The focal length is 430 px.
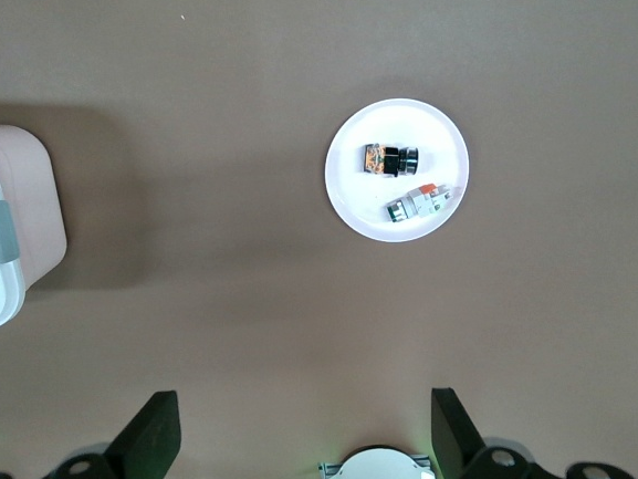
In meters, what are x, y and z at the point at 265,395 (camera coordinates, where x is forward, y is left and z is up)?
(0.679, 0.084, -0.247)

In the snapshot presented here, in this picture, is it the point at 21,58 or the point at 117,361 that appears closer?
the point at 21,58

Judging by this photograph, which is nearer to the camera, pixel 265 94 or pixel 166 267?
pixel 265 94

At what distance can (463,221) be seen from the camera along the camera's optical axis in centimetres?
57.9

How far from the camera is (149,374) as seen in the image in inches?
26.56

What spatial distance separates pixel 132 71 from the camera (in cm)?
53.7

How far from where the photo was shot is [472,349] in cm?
63.9

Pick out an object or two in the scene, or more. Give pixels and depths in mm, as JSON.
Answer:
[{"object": "green cap", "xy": [419, 204], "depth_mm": 547}, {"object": "orange switch", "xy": [388, 160], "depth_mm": 527}, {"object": "white plate", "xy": [346, 190], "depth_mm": 566}]

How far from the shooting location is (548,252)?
0.588 m

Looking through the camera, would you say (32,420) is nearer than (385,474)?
No

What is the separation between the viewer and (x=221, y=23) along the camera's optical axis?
515 mm

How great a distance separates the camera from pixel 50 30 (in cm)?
52.6

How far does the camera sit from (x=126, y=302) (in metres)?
0.637

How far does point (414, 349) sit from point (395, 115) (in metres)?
0.343

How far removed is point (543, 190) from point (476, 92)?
0.162 m

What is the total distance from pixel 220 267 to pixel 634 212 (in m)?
0.577

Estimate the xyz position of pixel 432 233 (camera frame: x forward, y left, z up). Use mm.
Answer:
(586, -157, 8)

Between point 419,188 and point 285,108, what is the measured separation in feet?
0.657
